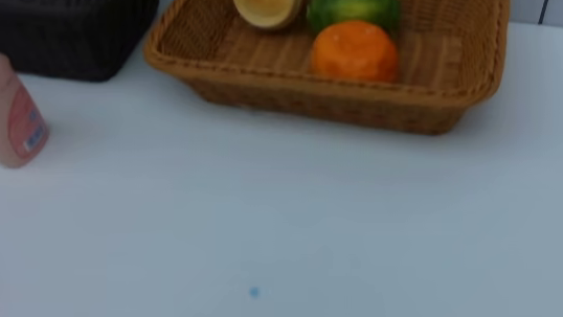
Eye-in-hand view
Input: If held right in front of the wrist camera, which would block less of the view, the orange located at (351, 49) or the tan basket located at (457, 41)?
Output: the orange
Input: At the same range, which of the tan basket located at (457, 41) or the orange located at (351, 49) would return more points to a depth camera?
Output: the tan basket
